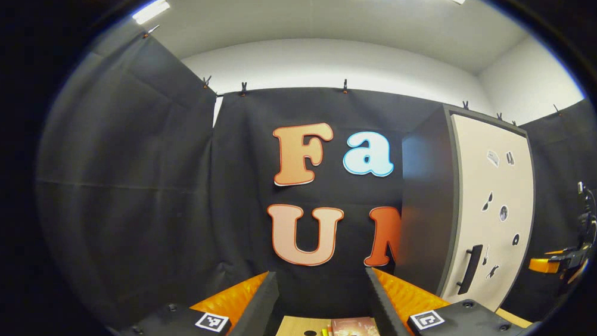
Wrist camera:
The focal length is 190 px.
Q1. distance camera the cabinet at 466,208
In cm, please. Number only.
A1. 27.8

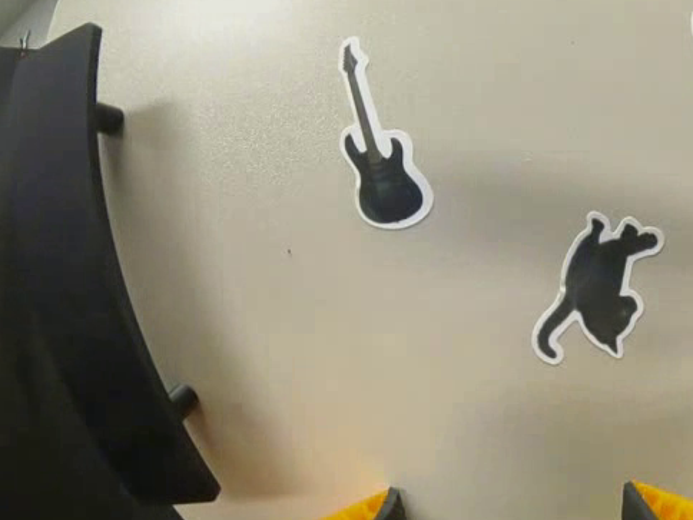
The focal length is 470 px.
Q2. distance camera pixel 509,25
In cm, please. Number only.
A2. 12.3

